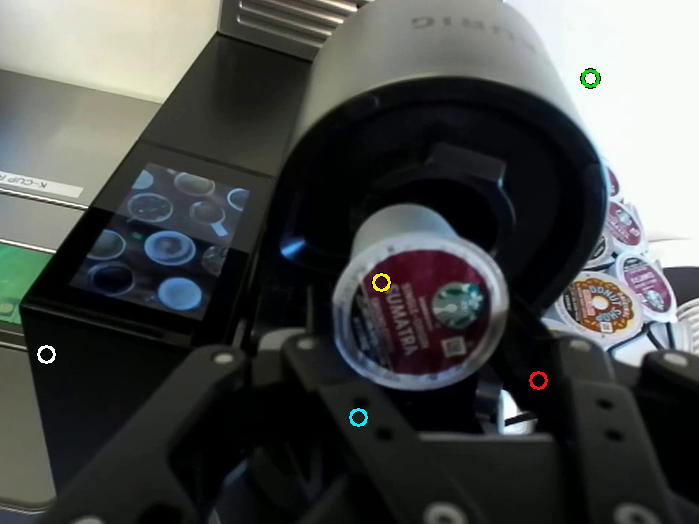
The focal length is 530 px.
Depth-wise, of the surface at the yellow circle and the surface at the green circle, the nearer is the surface at the yellow circle.
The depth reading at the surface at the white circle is 21.3cm.
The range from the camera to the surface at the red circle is 13.4cm.
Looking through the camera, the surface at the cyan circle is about 9.2cm away.
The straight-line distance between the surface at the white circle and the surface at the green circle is 44.6cm.
